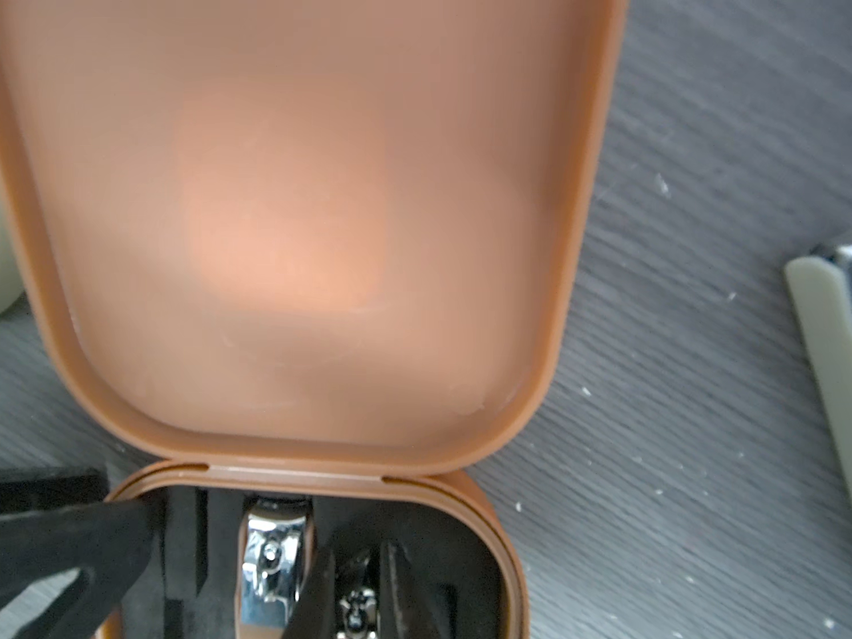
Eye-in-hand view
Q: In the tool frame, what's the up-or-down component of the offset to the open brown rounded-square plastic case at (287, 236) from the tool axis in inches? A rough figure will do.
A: 3 inches up.
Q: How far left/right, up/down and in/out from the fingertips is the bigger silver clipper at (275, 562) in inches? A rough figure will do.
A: It's 1 inch left, 0 inches up and 0 inches back.
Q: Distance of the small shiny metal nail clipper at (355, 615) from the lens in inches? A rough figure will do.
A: It's roughly 3 inches from the lens.
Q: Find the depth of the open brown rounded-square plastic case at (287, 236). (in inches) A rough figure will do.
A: The open brown rounded-square plastic case at (287, 236) sits about 3 inches away.
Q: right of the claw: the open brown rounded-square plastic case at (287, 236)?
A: no
